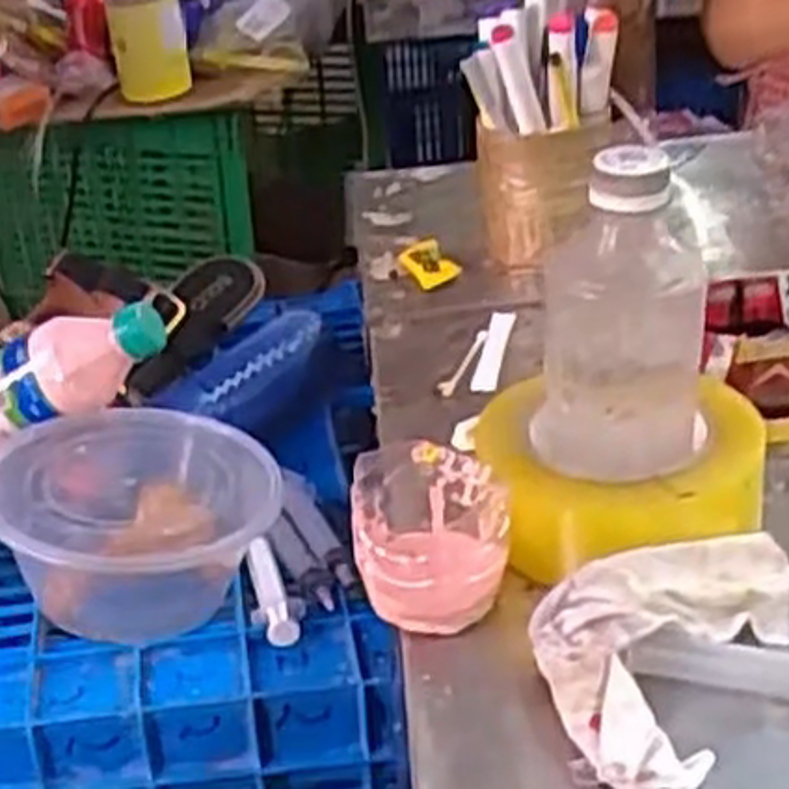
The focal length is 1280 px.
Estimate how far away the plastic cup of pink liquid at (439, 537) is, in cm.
55.3
